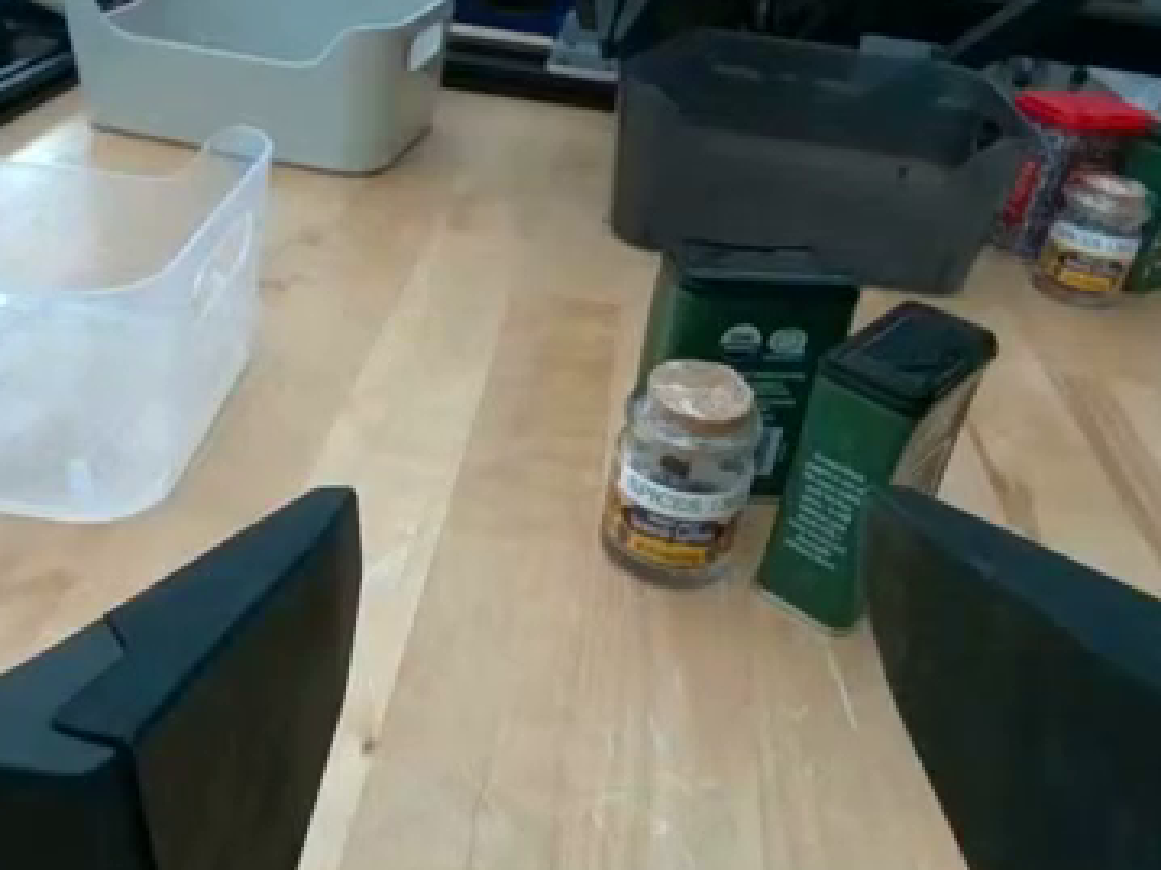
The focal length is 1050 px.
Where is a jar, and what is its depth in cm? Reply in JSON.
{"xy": [687, 438], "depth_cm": 29.3}
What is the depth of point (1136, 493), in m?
0.383
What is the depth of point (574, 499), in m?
0.344
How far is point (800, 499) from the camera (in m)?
0.293
